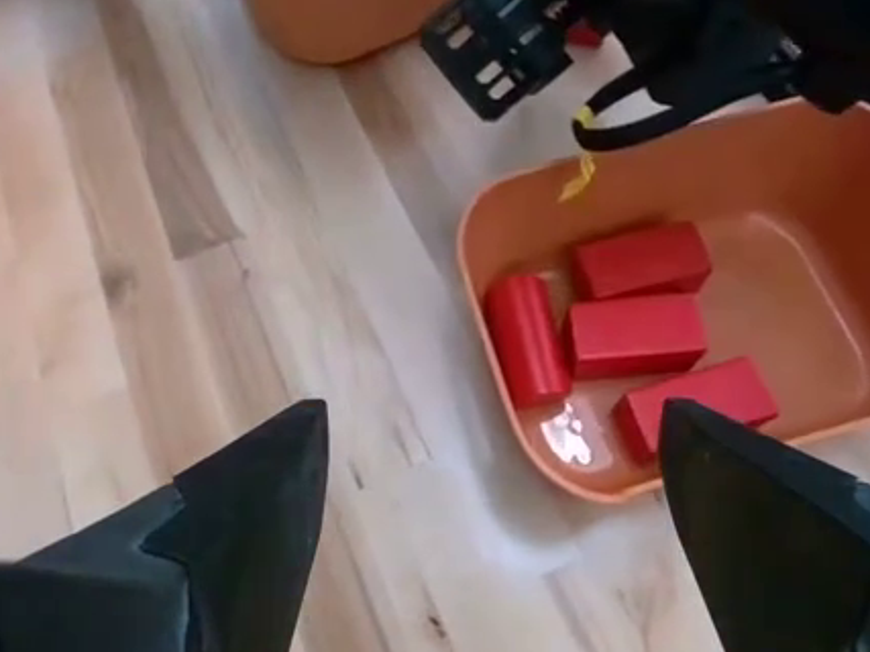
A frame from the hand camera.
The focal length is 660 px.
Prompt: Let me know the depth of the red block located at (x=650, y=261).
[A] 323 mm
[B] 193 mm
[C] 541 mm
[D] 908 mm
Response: [A] 323 mm

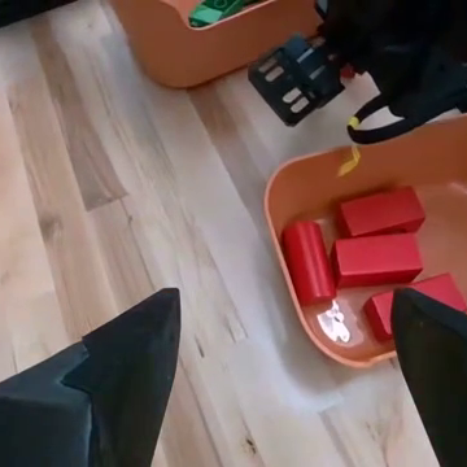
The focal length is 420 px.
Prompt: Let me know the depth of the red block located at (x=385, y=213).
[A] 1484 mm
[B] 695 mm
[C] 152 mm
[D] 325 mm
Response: [D] 325 mm

